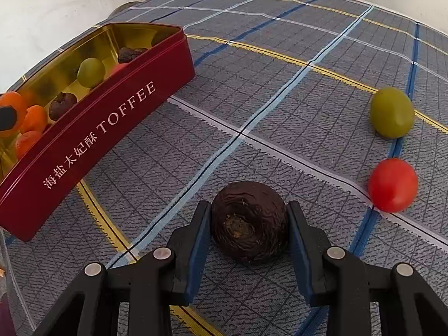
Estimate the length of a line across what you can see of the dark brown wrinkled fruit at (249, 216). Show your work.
Physical size ≈ 3.9 cm
Endpoints: (249, 180), (249, 263)
Size in the image = 263 - 180 = 83 px
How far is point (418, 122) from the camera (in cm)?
16.5
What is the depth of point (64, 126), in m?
0.125
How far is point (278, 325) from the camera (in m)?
0.089
